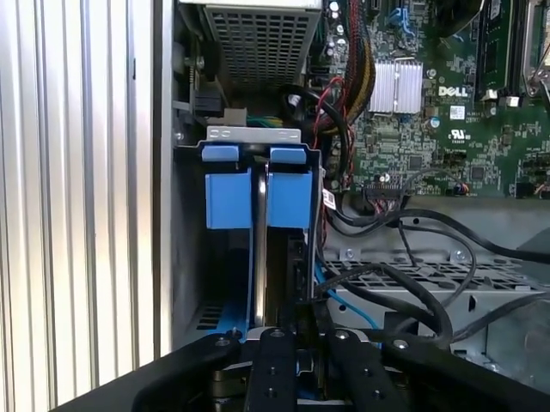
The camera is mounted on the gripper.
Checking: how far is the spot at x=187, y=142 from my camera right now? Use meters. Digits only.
0.166
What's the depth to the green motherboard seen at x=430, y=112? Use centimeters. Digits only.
29.6
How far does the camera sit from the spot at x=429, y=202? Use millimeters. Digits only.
316
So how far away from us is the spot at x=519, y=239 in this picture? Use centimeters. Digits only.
32.6
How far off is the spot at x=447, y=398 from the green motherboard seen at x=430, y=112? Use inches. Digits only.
10.5
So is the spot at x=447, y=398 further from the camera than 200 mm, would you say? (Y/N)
N
